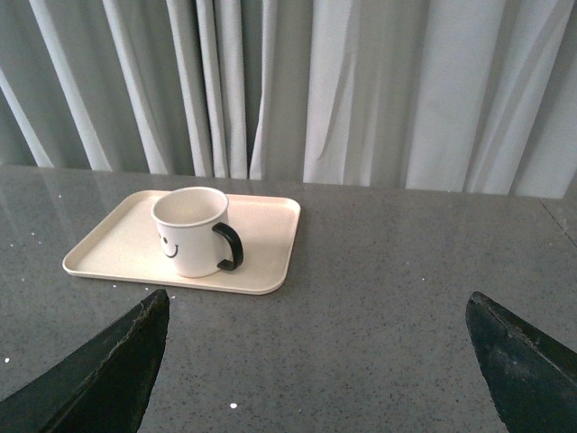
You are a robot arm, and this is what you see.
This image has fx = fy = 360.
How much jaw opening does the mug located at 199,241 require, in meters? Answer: It measures about 0.082 m.
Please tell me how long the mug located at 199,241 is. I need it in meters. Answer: That's around 0.121 m.
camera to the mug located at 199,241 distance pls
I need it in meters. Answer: It's roughly 0.416 m from the lens.
